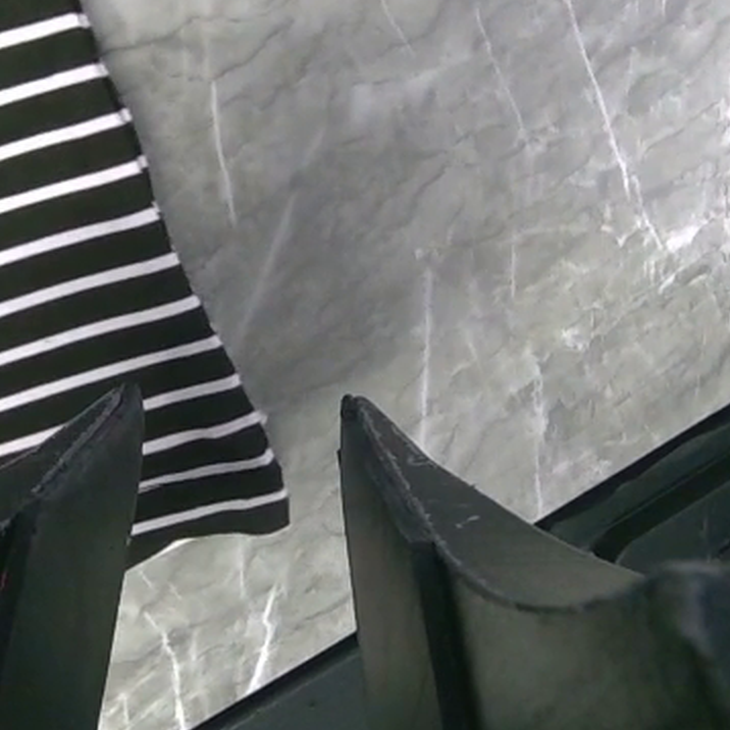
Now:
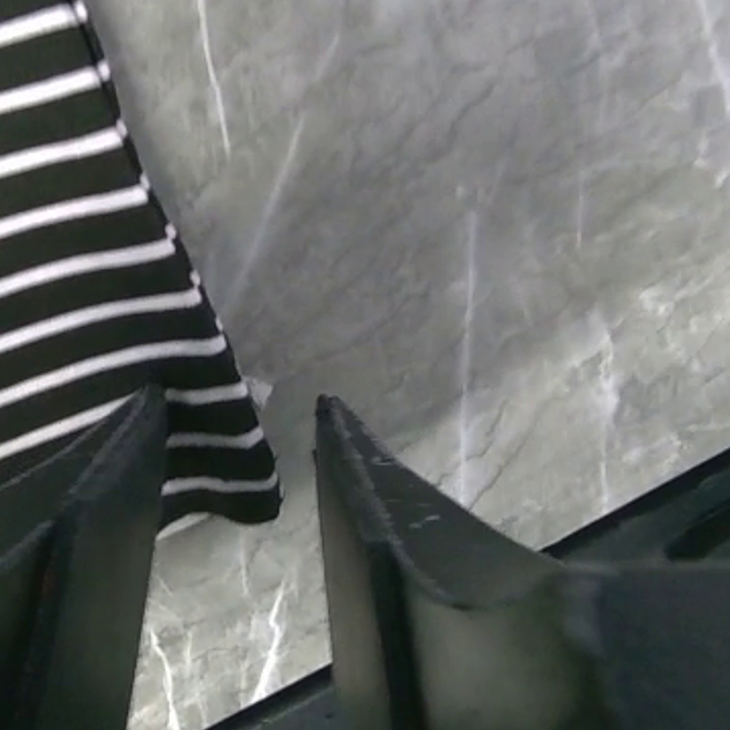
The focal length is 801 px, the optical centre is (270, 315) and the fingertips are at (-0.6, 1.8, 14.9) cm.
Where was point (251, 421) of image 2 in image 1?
[263, 443]
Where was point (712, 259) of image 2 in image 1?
[618, 304]
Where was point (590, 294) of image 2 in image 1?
[523, 334]
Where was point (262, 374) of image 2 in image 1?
[259, 405]
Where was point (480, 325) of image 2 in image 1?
[436, 361]
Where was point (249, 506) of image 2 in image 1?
[262, 519]
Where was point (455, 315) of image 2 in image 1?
[416, 353]
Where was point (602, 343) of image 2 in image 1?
[534, 374]
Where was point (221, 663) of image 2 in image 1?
[221, 659]
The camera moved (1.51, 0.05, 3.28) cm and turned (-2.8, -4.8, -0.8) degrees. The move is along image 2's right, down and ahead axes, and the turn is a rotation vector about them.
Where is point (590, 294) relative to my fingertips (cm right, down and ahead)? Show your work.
In image 1: (523, 334)
Lens distortion: small
Corrected for the turn = (523, 334) rotated by (2.8, 4.8, 0.8) degrees = (599, 299)
Shift in x = 599 - 590 = 9 px, too small to triangulate
Estimated depth ≈ 17.3 cm
Right of the camera = (x - centre x) * depth / focal length = (590 - 270) * 17.3 / 801 = 6.9 cm
Down from the camera = (y - centre y) * depth / focal length = (294 - 315) * 17.3 / 801 = -0.5 cm
From the fingertips = (right, down, depth) - fingertips = (6.9, -0.5, 17.3) - (-0.6, 1.8, 14.9) = (7.5, -2.3, 2.4) cm
If I closed now, would that point be between the fingertips? no
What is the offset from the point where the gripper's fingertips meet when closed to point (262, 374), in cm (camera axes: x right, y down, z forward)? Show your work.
In image 1: (259, 405)
Lens distortion: small
Corrected for the turn = (259, 405) rotated by (2.8, 4.8, 0.8) degrees = (325, 366)
Shift in x = 325 - 262 = 63 px
Pixels from centre = 325 - 270 = 55 px
Depth = (focal length * move right - pixels from centre * move ahead) / shift = (801 * 1.51 - 55 * 3.28) / 63 = (1209.51 - 180.4) / 63 = 1029.11 / 63 = 16.3 cm
Right of the camera = (x - centre x) * depth / focal length = (262 - 270) * 16.3 / 801 = -0.2 cm
Down from the camera = (y - centre y) * depth / focal length = (374 - 315) * 16.3 / 801 = 1.2 cm
From the fingertips = (right, down, depth) - fingertips = (-0.2, 1.2, 16.3) - (-0.6, 1.8, 14.9) = (0.4, -0.6, 1.4) cm
If I closed now, would that point be between the fingertips? maybe
